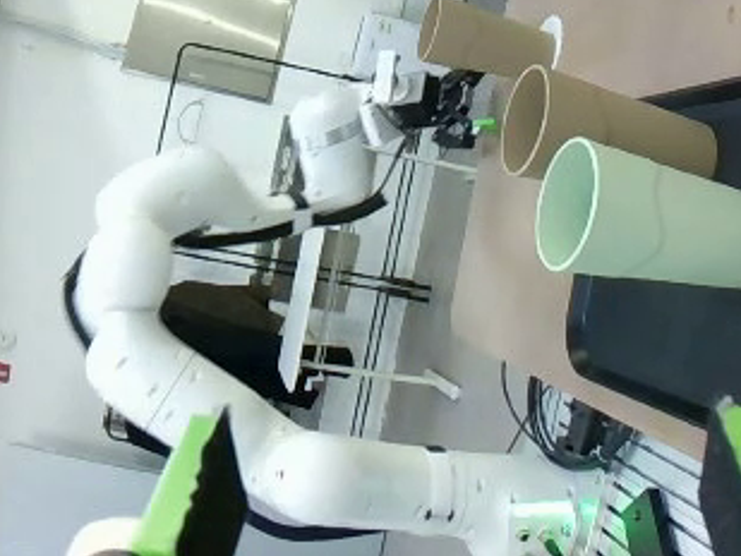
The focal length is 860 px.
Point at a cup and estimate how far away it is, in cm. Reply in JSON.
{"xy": [619, 216], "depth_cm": 51.1}
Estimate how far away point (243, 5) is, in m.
4.405
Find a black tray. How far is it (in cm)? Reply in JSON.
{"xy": [677, 348], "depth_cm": 66.6}
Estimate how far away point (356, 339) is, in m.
4.195
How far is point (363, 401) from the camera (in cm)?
416.2
